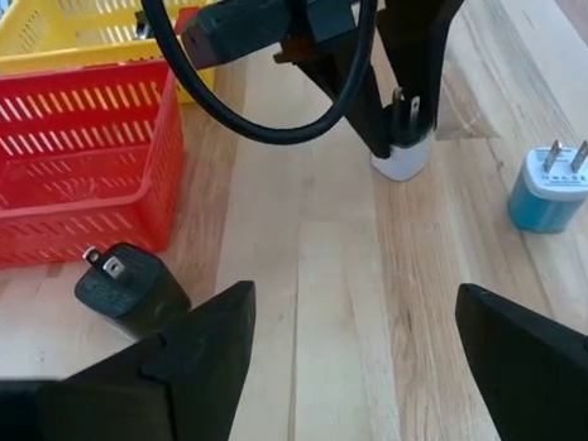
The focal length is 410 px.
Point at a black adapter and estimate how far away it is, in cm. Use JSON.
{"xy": [129, 288], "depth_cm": 17.4}
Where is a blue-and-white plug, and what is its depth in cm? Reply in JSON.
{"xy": [555, 182], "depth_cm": 19.5}
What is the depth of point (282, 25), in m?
0.159
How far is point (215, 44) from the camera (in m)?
0.149
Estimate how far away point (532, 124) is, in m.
0.268
